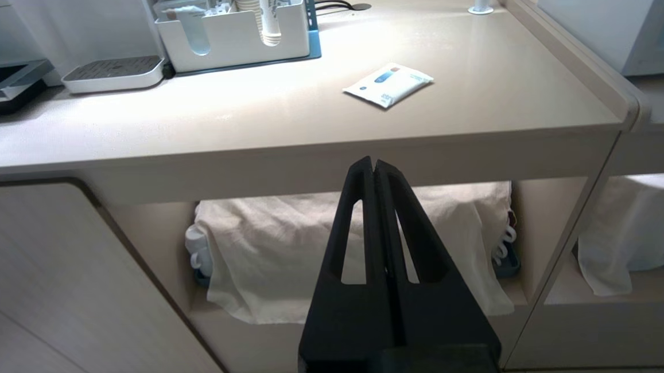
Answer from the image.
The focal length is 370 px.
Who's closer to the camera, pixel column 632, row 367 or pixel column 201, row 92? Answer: Pixel column 201, row 92
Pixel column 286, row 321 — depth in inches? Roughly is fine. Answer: About 36 inches
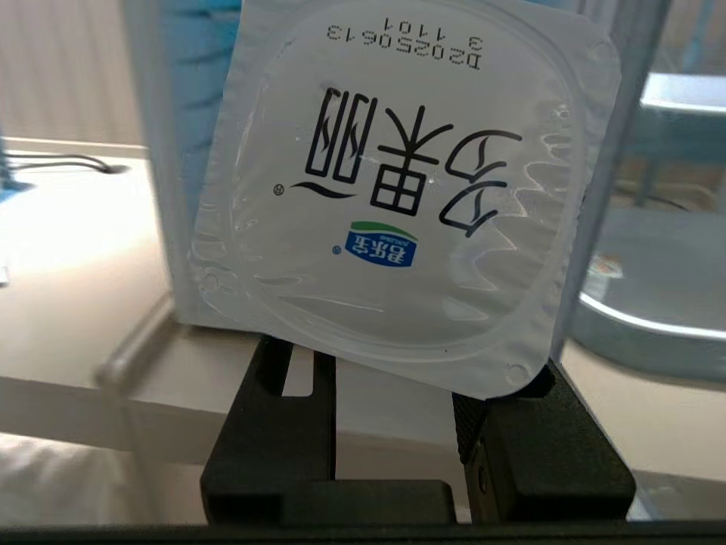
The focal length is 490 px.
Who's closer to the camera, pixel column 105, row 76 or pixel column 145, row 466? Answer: Pixel column 145, row 466
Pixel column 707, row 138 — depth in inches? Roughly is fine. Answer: About 21 inches
